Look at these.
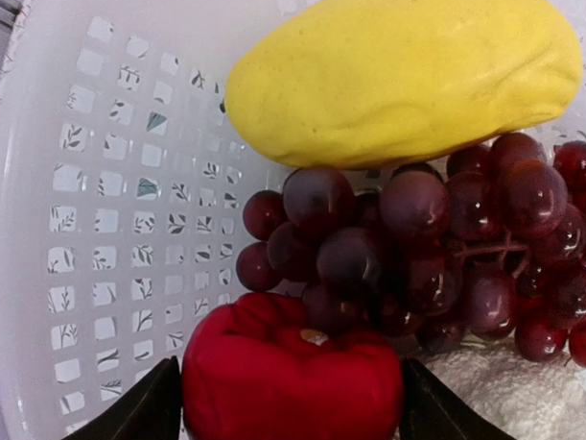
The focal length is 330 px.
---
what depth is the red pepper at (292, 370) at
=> 7.8 centimetres.
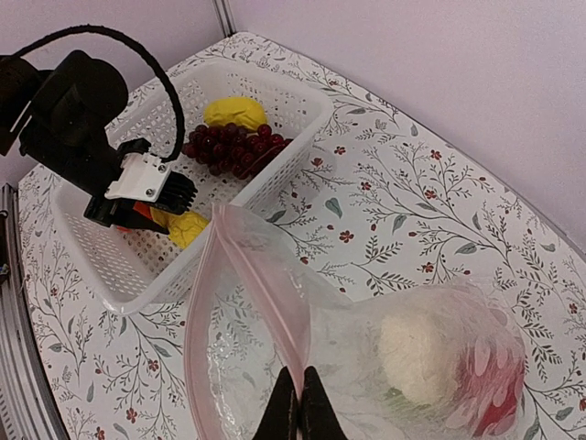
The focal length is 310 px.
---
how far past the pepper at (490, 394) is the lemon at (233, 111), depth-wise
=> 18.5 centimetres.
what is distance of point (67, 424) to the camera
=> 28.2 centimetres.
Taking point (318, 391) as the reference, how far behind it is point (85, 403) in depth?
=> 22.4 centimetres.
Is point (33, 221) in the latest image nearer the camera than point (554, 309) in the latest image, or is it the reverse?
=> Point (554, 309) in the latest image.
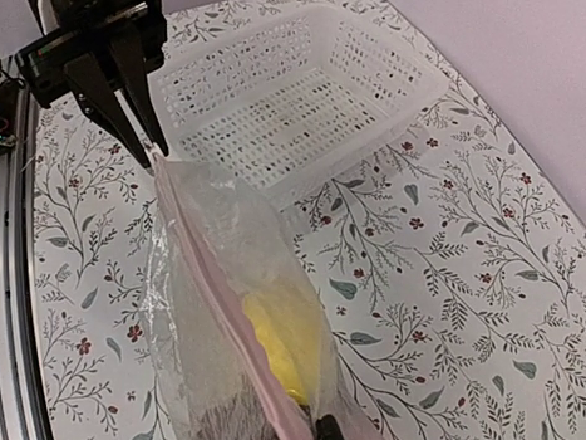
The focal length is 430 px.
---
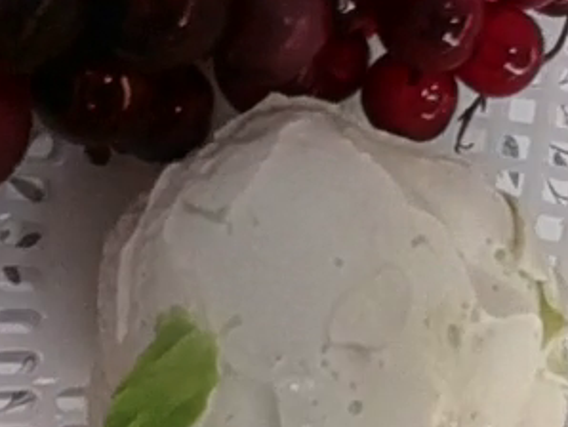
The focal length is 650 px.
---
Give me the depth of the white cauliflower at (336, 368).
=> 9.4 centimetres.
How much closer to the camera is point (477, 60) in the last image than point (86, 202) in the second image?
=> 26.1 centimetres.
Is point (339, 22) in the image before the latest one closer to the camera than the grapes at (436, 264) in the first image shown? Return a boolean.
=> False
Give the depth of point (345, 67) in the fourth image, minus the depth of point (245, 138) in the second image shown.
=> -29.3 centimetres.
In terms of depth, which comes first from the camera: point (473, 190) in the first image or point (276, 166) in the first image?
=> Point (473, 190) in the first image.
